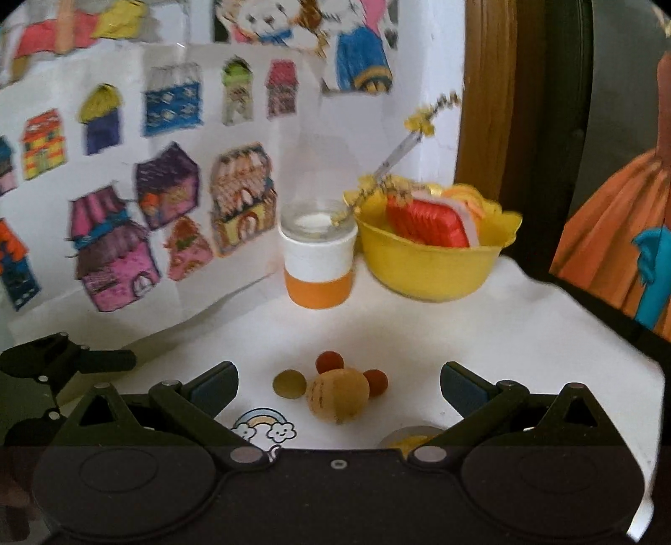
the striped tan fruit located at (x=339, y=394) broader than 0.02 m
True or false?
true
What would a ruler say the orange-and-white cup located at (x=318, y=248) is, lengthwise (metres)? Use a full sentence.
The physical length of the orange-and-white cup located at (x=318, y=248) comes to roughly 0.123 m.
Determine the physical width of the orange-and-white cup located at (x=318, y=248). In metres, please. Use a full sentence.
The real-world width of the orange-and-white cup located at (x=318, y=248) is close to 0.074 m.
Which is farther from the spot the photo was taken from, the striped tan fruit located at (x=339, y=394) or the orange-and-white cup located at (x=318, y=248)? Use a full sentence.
As for the striped tan fruit located at (x=339, y=394) and the orange-and-white cup located at (x=318, y=248), the farther away is the orange-and-white cup.
